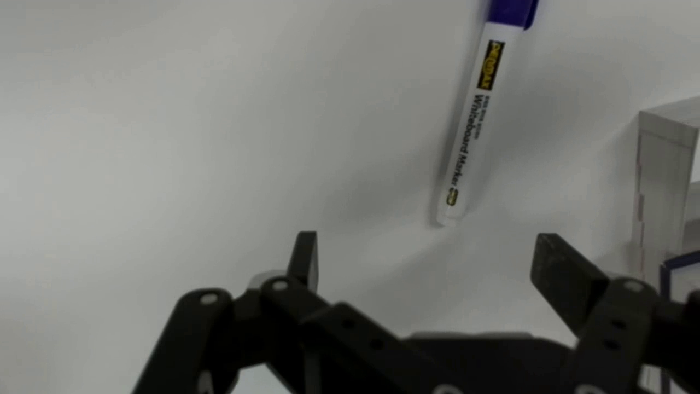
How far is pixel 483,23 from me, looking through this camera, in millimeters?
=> 173
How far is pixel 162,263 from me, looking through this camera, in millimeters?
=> 218
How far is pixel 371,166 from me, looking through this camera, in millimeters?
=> 199
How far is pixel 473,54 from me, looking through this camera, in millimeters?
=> 178
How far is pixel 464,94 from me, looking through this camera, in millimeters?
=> 186
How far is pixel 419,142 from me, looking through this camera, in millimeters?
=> 195
